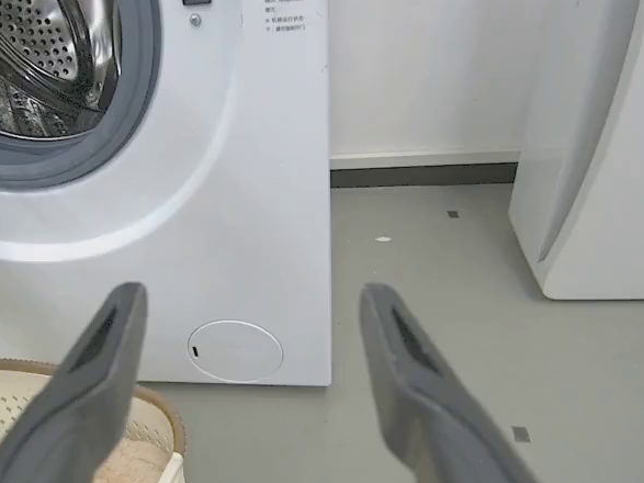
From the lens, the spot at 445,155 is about 40.6 inches away.
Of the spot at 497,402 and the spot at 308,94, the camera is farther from the spot at 497,402.
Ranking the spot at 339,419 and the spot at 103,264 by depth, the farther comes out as the spot at 339,419.
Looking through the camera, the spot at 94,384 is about 3.1 inches away.
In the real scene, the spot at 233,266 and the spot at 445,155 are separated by 23.8 inches, point to point.
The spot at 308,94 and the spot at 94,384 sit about 15.2 inches from each other.
